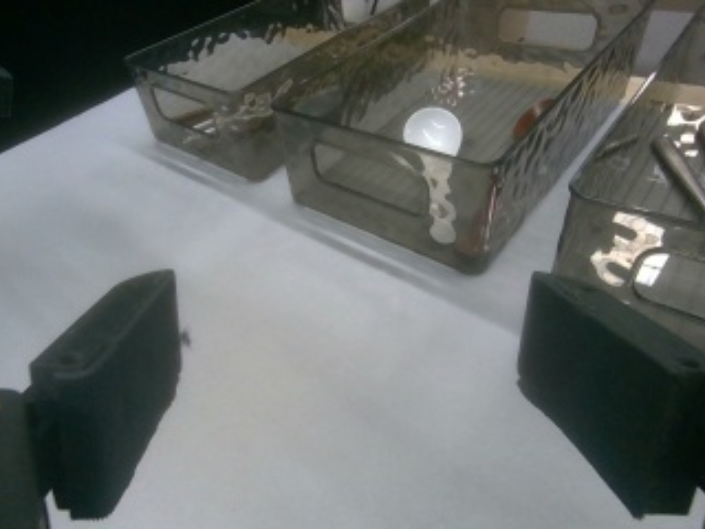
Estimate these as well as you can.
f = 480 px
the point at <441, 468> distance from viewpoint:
21 cm
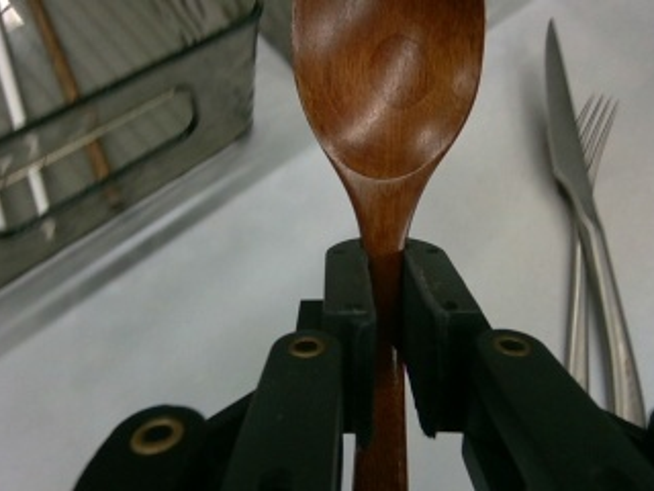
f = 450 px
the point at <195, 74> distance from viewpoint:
16 cm
